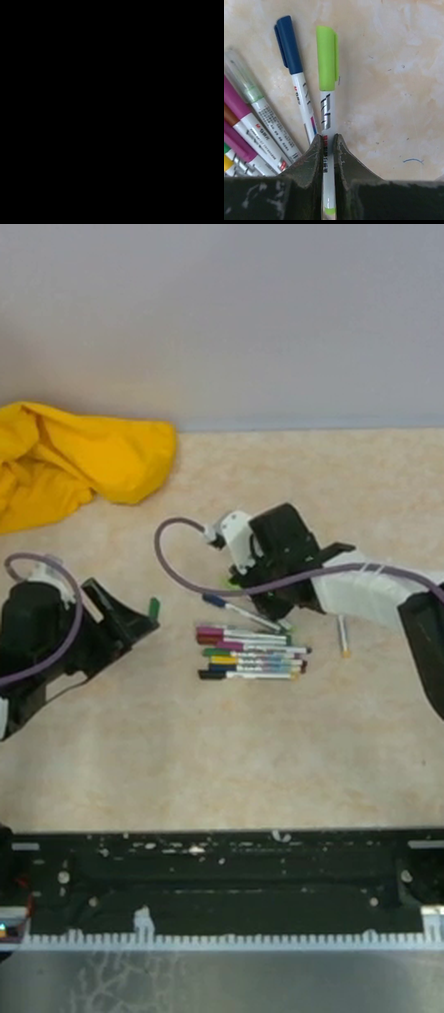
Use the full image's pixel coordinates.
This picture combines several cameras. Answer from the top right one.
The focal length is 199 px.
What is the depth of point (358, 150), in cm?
18.1
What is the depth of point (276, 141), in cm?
16.0
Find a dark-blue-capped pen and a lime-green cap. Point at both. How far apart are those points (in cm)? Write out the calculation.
Dark-blue-capped pen: at (289, 42), depth ~ 14.6 cm
Lime-green cap: at (327, 57), depth ~ 13.1 cm
Difference across the image ~ 3.2 cm
Depth difference = 14.6 - 13.1 = 1.5 cm
Distance = sqrt(difference across the image**2 + depth difference**2) = sqrt(3.2**2 + 1.5**2) = 3.5 cm
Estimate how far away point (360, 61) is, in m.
0.164
